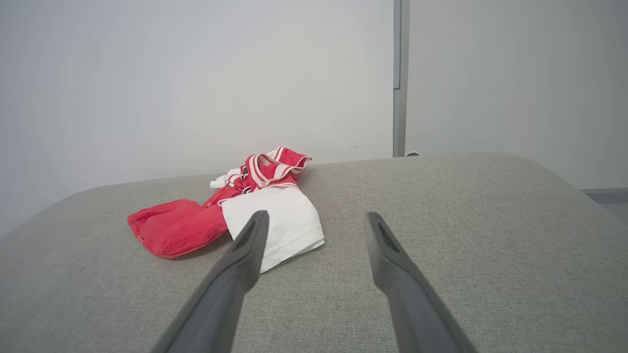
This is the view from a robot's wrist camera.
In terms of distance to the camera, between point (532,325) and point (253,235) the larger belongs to point (532,325).
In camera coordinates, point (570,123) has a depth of 61.4 centimetres.
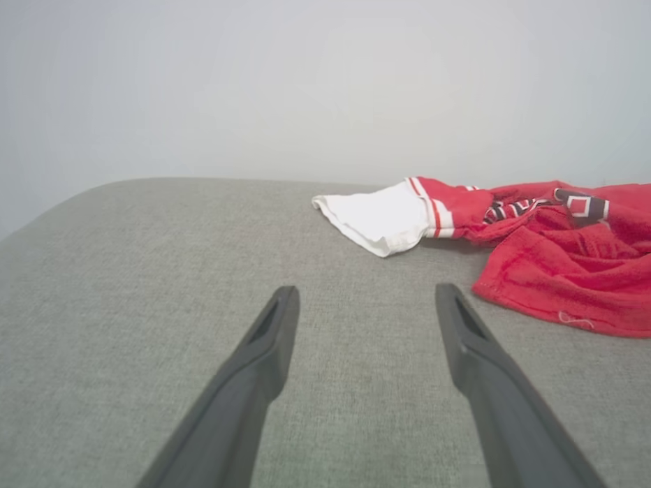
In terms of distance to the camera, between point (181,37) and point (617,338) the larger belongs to point (181,37).
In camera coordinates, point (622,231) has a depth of 22.6 centimetres.
